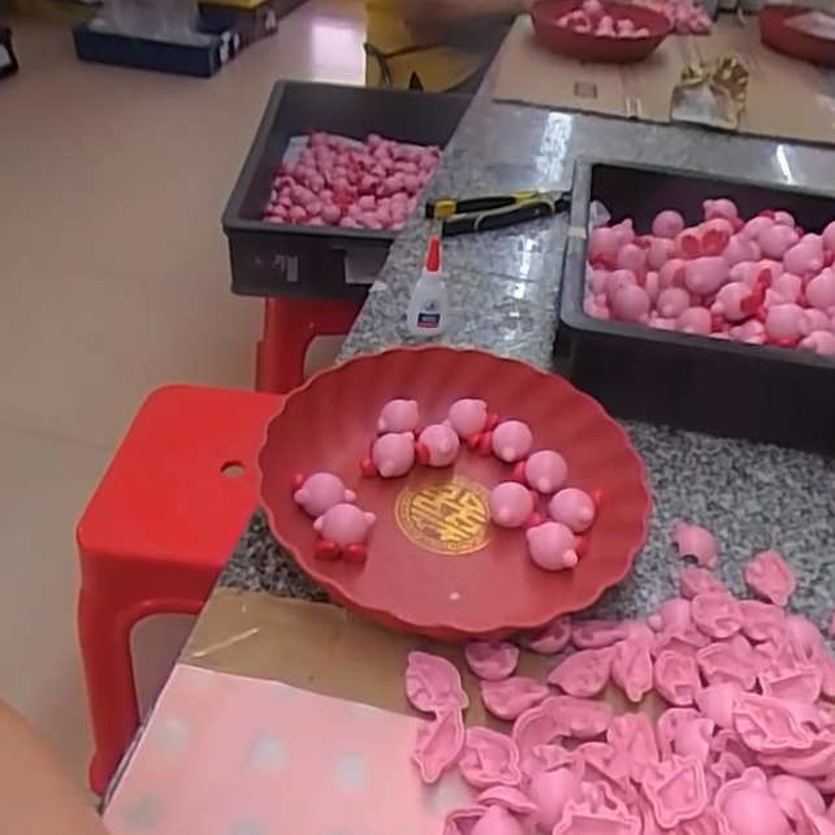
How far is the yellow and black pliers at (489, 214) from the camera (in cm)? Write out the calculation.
Edge pixels: (425, 217), (570, 204)
Actual span parallel to the image plane ~ 16.2 cm
Span in the image = sqrt((570 - 425)**2 + (217 - 204)**2) = 146 px
Focal length ~ 770 px
Distance = focal length * actual span / span in the image = 770 * 16.2 / 146 = 85.4 cm
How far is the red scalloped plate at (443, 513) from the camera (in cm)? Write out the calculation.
Edge pixels: (258, 489), (649, 492)
Actual span parallel to the image plane ~ 26.0 cm
Span in the image = sqrt((649 - 258)**2 + (492 - 489)**2) = 391 px
Distance = focal length * actual span / span in the image = 770 * 26.0 / 391 = 51.2 cm
